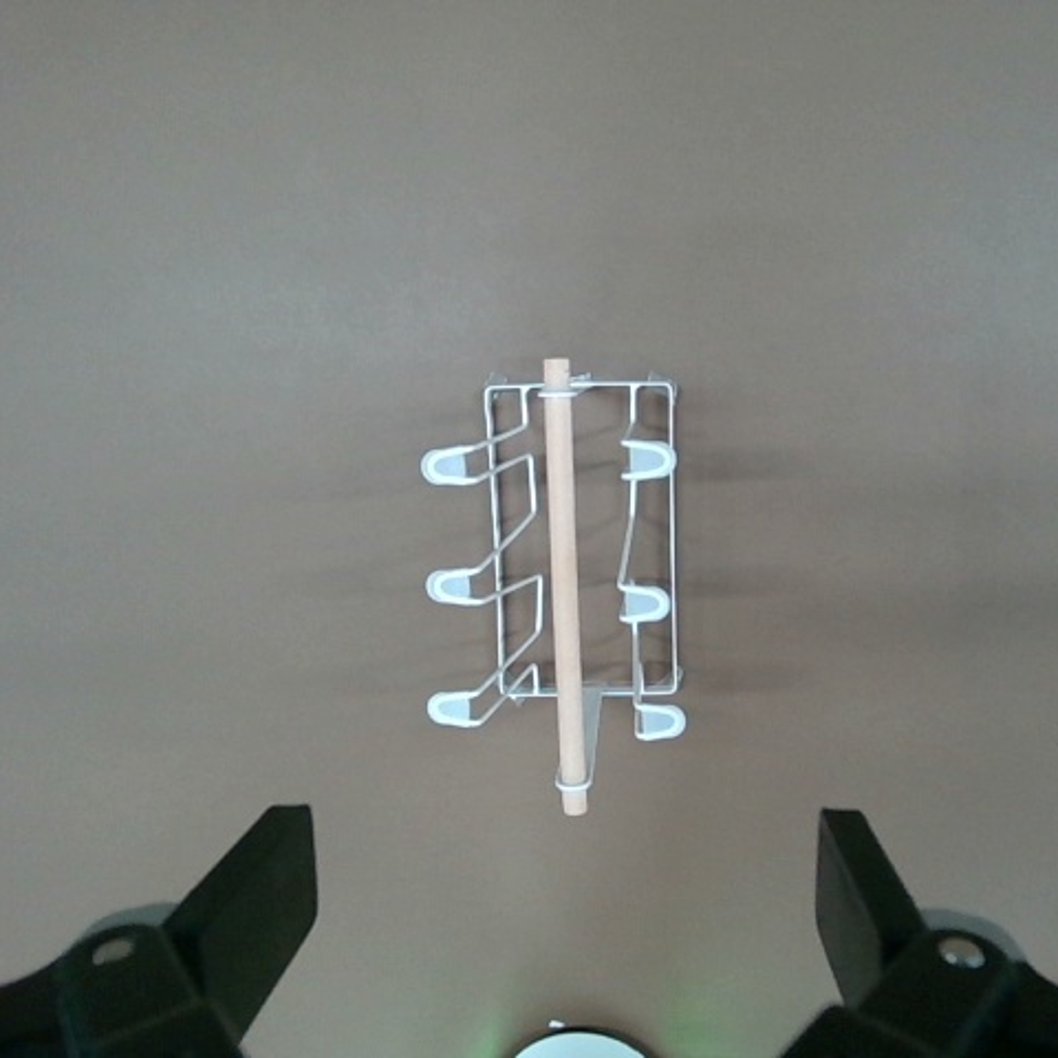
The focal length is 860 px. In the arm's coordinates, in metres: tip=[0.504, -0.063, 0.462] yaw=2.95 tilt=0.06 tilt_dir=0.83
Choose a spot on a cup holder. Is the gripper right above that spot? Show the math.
Cup holder: pixel (558, 583)
Spot straight below the gripper: (626, 535)
Gap right in the picture ≈ -0.031 m
Gap up in the picture ≈ -0.001 m
Picture right, in the arm's axes = (cos(yaw), sin(yaw)) = (cos(2.95), sin(2.95)) = (-0.982, 0.190)
Picture up, in the arm's axes = (-sin(yaw), cos(yaw)) = (-0.190, -0.982)
Move = gap right × picture right + gap up × picture up = -0.031 × (-0.982, 0.190) + (-0.001) × (-0.190, -0.982) = (0.031, -0.005) m
Goal = tip + move = (0.504, -0.063) + (0.031, -0.005) = (0.535, -0.068) m
Length of the move = √(0.031² + (-0.005)²) = 0.031 m
Lined up (within 0.02 m)? 0.031 ≥ 0.02, so no
